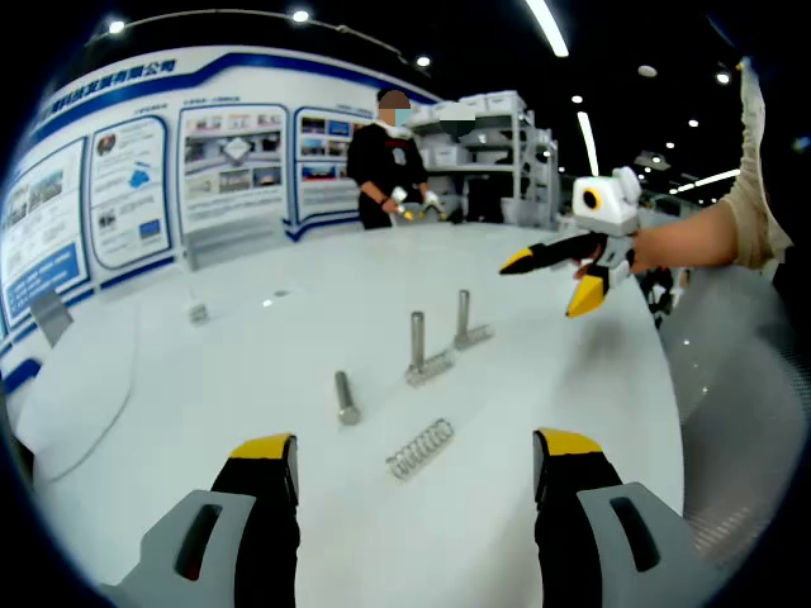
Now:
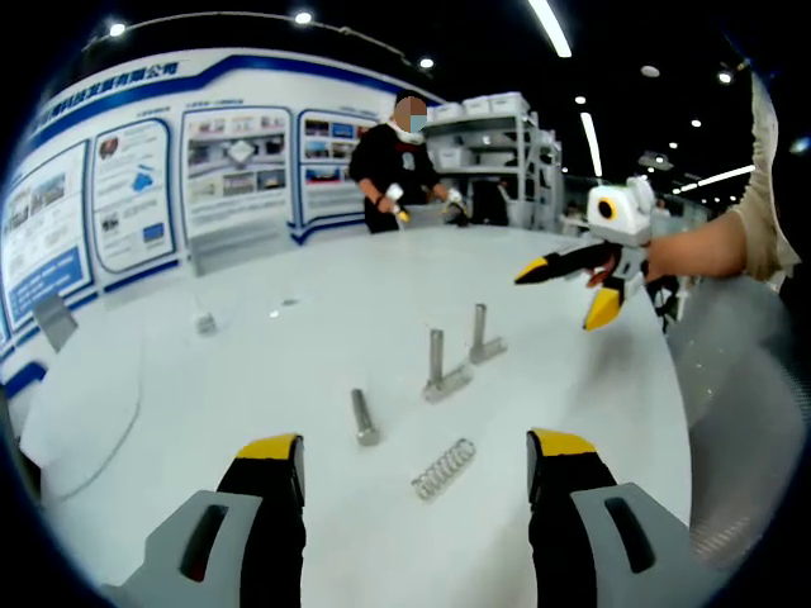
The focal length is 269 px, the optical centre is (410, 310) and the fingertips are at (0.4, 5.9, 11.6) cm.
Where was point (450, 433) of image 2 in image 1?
[430, 414]
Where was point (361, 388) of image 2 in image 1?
[345, 370]
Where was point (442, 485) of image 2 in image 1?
[418, 465]
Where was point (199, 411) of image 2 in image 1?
[189, 396]
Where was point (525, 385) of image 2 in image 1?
[509, 371]
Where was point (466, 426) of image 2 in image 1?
[448, 409]
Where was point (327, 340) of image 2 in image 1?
[315, 328]
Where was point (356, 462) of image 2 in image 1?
[337, 441]
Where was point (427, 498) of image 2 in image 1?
[402, 477]
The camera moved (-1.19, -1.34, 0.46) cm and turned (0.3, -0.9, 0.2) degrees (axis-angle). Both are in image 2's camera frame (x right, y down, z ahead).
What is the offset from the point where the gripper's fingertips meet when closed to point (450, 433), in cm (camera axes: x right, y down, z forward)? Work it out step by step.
Match in image 1: (430, 414)
Lens distortion: too large to triangulate
Estimated depth: about 19.3 cm
Right of the camera: about 3.1 cm
Down from the camera: about 9.6 cm
Offset = (right, down, depth) - fingertips = (3.1, 9.6, 19.3) - (0.4, 5.9, 11.6) = (2.7, 3.7, 7.7) cm
Between the fingers? no
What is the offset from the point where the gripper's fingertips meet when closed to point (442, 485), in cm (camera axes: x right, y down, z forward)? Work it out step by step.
Match in image 1: (418, 465)
Lens distortion: too large to triangulate
Estimated depth: about 14.9 cm
Right of the camera: about 2.1 cm
Down from the camera: about 11.5 cm
Offset = (right, down, depth) - fingertips = (2.1, 11.5, 14.9) - (0.4, 5.9, 11.6) = (1.7, 5.6, 3.3) cm
Between the fingers? no
